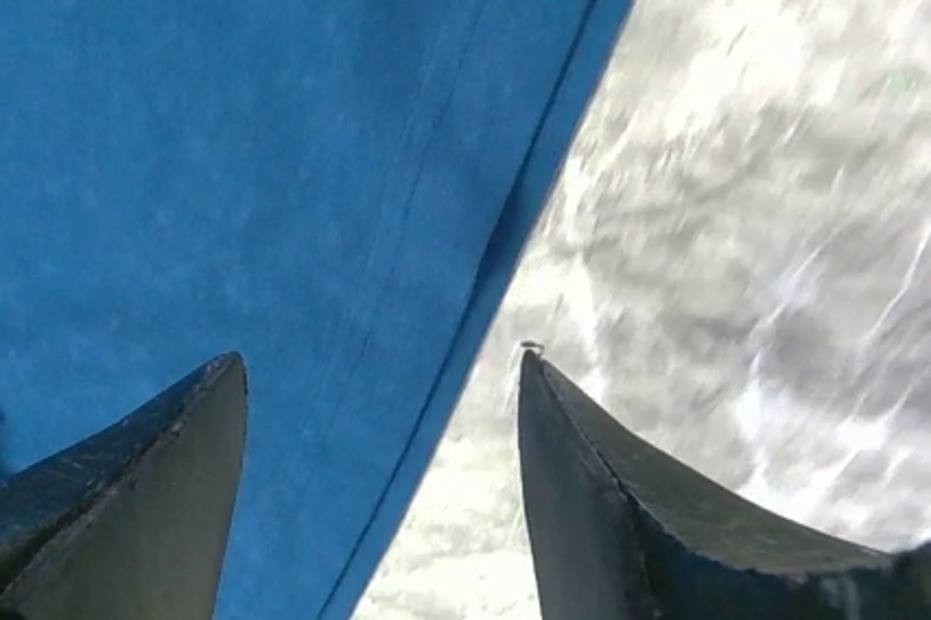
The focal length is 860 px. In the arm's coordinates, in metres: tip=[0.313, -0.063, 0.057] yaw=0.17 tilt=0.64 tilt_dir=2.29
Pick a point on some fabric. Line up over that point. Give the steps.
Fabric: pixel (116, 68)
Where the gripper would land: (461, 289)
Gap right in the picture ≈ -0.085 m
Gap up in the picture ≈ 0.044 m
Picture right, in the arm's axes = (cos(yaw), sin(yaw)) = (cos(0.17), sin(0.17)) = (0.986, 0.169)
Picture up, in the arm's axes = (-sin(yaw), cos(yaw)) = (-0.169, 0.986)
Move = gap right × picture right + gap up × picture up = -0.085 × (0.986, 0.169) + 0.044 × (-0.169, 0.986) = (-0.091, 0.029) m
Target = tip + move = (0.313, -0.063) + (-0.091, 0.029) = (0.222, -0.034) m
Distance to move = √((-0.091)² + 0.029²) = 0.096 m
Lined up before moving (within 0.02 m)? 0.096 ≥ 0.02, so no
